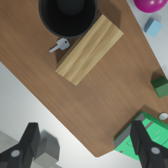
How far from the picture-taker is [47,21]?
25.5cm

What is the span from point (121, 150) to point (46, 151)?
0.189m

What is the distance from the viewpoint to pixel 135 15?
34.5 centimetres

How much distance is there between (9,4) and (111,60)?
21.2cm

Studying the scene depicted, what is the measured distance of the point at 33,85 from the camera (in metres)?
0.408

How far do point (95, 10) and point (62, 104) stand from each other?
24.8 cm

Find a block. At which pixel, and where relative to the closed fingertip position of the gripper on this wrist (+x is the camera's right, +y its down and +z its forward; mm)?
(89, 49), offset (8, -95, 195)

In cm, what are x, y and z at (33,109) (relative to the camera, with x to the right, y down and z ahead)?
(-11.8, 6.0, 44.2)

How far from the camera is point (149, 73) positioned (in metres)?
0.403

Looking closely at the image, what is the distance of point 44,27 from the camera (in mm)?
348

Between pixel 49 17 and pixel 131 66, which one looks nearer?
pixel 49 17

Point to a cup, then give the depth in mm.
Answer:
(68, 17), 328 mm

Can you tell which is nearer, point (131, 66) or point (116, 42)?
point (116, 42)

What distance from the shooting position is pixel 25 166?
113mm

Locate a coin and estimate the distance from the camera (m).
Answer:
(163, 116), 0.460 m

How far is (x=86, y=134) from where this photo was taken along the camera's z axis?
48.5 cm

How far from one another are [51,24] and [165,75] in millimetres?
271

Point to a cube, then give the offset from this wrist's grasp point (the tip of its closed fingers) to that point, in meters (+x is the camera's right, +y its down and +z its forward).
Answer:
(161, 86), offset (0.158, -0.028, 0.244)

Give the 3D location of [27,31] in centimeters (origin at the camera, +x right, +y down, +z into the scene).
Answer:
(-10.6, -9.7, 35.2)

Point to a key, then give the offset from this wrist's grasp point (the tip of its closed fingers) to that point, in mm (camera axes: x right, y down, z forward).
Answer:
[61, 44], offset (-45, -109, 221)

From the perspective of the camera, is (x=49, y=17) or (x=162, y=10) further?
(x=162, y=10)

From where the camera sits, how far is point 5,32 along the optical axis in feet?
1.152
